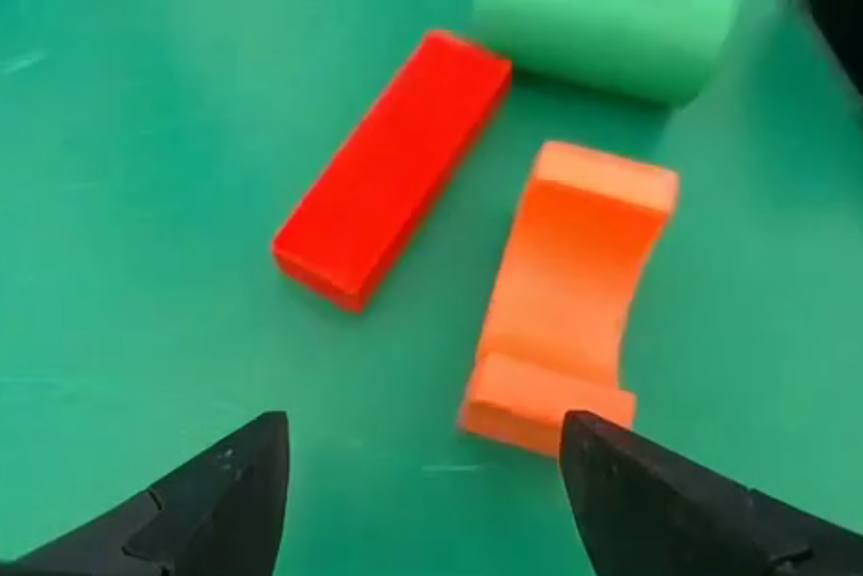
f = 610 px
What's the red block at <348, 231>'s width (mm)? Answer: 25mm
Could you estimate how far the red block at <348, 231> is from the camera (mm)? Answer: 143mm
